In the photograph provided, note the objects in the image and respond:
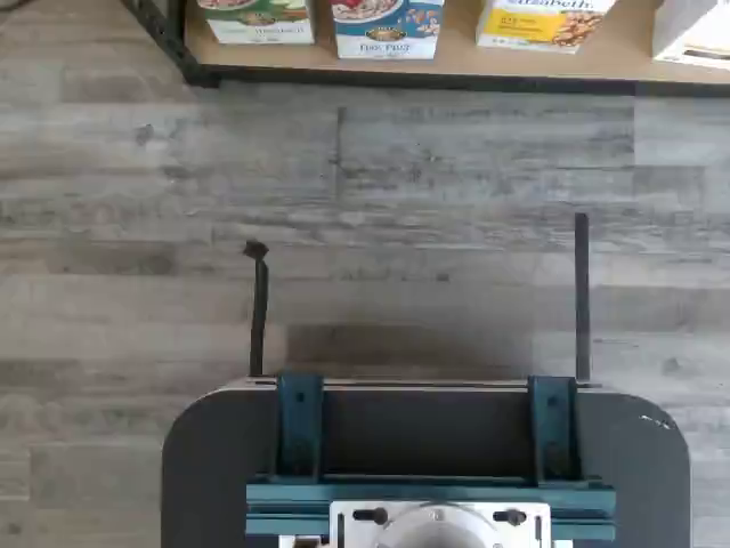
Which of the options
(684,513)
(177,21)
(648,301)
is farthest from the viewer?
(648,301)

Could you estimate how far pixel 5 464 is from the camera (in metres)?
0.99

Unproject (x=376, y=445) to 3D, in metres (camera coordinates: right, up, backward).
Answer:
(0.002, -0.152, -0.656)

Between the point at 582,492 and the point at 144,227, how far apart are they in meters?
0.70

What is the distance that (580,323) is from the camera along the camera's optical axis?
979 mm

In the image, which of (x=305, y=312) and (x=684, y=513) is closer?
(x=684, y=513)

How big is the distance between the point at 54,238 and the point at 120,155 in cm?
15.2

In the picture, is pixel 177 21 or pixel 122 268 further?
pixel 122 268

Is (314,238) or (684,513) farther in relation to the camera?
(314,238)

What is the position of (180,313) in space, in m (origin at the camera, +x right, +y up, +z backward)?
(-0.280, -0.039, -0.995)

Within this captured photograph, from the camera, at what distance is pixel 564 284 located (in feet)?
3.21

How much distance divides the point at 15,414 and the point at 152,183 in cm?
38.6

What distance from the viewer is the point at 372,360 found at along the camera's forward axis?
98.6 cm

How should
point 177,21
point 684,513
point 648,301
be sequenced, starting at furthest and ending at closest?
1. point 648,301
2. point 177,21
3. point 684,513

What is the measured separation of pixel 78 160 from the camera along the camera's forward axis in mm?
999

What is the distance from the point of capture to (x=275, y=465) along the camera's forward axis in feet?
2.06

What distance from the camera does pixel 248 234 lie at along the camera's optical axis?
99.2cm

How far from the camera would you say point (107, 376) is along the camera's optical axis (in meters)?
0.99

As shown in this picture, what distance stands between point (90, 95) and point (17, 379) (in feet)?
1.39

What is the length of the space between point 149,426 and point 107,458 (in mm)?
75

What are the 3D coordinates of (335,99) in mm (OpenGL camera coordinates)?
(-56, 268, -991)

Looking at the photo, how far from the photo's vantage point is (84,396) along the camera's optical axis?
3.266ft

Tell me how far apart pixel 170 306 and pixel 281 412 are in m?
0.42
